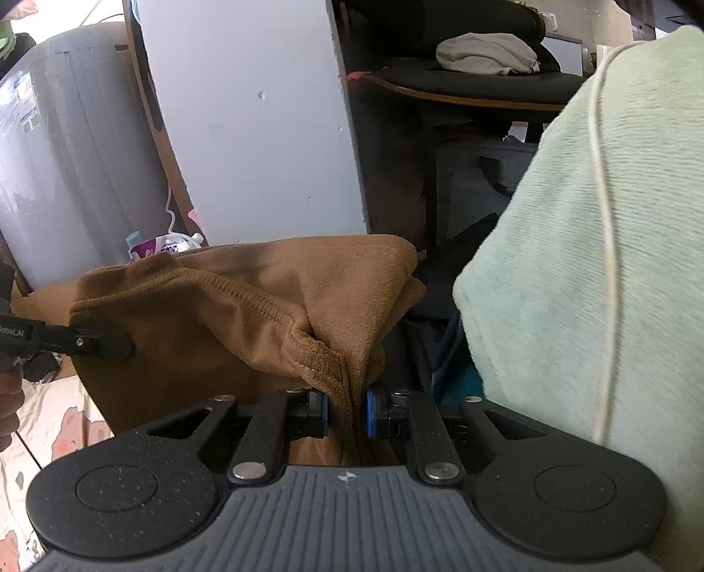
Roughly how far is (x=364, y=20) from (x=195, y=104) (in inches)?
22.50

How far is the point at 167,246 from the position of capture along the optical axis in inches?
21.37

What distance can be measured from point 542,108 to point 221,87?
0.498 m

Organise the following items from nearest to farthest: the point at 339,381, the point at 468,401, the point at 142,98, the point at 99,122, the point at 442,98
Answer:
the point at 468,401, the point at 339,381, the point at 442,98, the point at 99,122, the point at 142,98

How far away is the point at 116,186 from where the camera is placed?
0.609m

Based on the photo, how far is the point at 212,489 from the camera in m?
0.050

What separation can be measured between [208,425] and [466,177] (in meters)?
0.626

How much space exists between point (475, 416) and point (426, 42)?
3.024ft

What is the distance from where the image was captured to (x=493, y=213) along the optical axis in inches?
22.88

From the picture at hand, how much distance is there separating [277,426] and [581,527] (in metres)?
0.071

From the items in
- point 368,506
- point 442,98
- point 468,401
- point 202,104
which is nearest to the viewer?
point 368,506

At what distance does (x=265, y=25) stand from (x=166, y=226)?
0.638 meters

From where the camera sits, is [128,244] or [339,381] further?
[128,244]

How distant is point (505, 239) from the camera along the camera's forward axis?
0.397 feet

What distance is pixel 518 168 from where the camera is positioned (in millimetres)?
527

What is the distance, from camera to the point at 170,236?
1.787 feet

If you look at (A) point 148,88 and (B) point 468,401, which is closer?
(B) point 468,401

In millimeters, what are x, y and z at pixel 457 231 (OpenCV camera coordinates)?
(220, -130, 625)

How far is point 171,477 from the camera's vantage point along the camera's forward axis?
51 mm

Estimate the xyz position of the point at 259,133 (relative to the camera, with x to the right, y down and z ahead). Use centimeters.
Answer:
(-11.5, -21.0, 37.4)

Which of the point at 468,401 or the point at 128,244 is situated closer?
the point at 468,401

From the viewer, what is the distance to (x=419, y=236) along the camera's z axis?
2.294ft

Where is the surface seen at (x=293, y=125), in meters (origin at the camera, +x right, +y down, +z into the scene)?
(-0.070, -0.215, 0.368)
